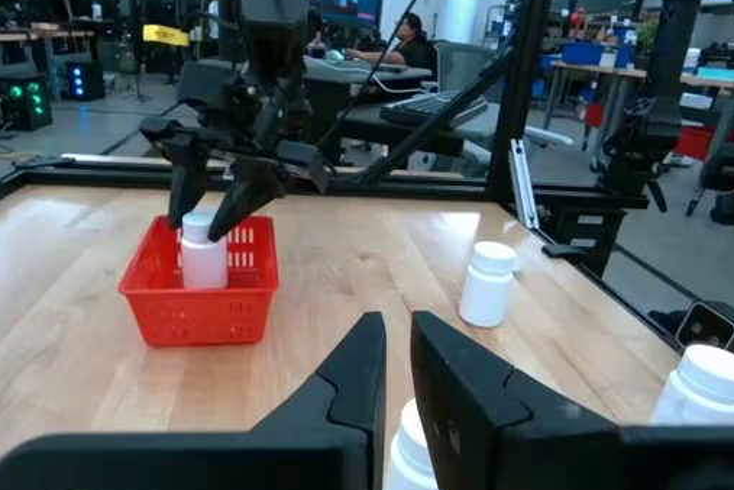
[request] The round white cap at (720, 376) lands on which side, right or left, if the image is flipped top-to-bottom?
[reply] right
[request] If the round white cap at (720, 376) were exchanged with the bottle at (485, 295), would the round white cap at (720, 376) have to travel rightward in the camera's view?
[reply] no
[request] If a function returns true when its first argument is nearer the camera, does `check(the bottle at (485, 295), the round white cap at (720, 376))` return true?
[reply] no
